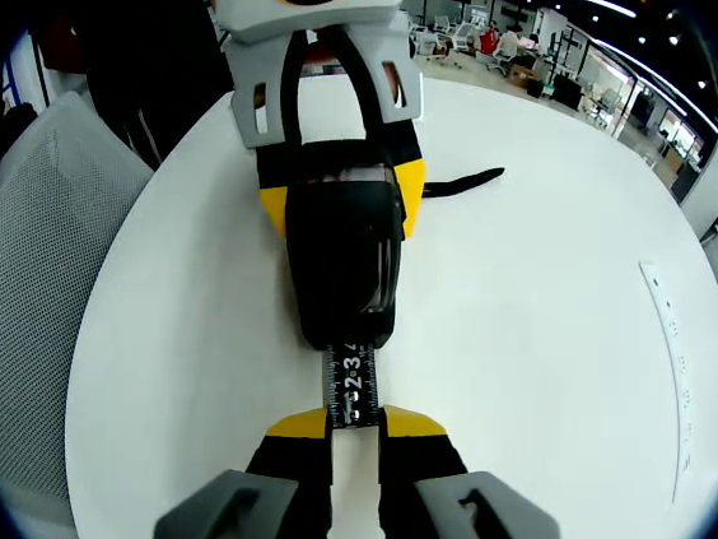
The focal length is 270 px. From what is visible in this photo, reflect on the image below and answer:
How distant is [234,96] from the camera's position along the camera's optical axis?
0.10 metres

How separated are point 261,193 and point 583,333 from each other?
0.756 ft

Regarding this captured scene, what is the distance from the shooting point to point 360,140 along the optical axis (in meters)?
0.11

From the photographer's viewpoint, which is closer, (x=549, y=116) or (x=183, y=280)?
(x=183, y=280)

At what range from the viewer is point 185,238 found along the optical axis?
18.5 centimetres

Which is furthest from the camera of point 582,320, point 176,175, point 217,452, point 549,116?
point 549,116

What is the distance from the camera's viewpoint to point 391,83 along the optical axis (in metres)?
0.12

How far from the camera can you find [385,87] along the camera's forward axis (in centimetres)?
11.8

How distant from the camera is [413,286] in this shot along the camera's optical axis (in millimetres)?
162

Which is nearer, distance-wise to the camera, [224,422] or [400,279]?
[224,422]

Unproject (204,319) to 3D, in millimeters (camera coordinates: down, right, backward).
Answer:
(30, -98, -147)

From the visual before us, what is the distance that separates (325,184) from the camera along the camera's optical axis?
0.313ft

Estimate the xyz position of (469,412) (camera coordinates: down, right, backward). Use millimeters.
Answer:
(75, 59, -119)

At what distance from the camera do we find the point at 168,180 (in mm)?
235

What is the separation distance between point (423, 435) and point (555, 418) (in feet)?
0.35

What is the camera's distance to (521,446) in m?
0.10

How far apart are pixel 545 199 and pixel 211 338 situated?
310mm

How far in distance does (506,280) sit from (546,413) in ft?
0.30

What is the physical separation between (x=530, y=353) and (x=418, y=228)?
0.12 m

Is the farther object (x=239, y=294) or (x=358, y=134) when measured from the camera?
(x=358, y=134)

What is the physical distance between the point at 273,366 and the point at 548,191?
29.9cm

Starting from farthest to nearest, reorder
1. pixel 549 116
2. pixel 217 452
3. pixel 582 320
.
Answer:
pixel 549 116 > pixel 582 320 > pixel 217 452

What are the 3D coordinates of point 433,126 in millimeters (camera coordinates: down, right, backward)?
(-174, 90, -284)
